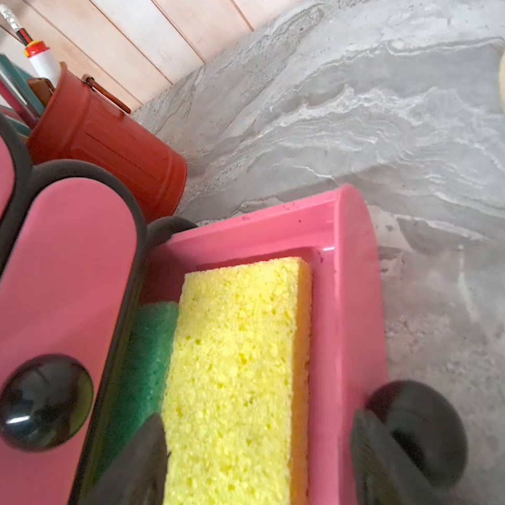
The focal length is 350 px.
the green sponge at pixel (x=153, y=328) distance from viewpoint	0.19 m
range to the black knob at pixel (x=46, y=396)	0.12 m
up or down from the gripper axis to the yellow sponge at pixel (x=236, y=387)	down
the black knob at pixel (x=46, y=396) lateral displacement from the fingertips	0.08 m to the left
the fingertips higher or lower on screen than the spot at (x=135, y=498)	higher
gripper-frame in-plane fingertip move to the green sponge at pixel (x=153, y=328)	0.06 m to the left / 0.04 m down
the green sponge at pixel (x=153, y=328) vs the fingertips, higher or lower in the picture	higher
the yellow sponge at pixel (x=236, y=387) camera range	0.16 m
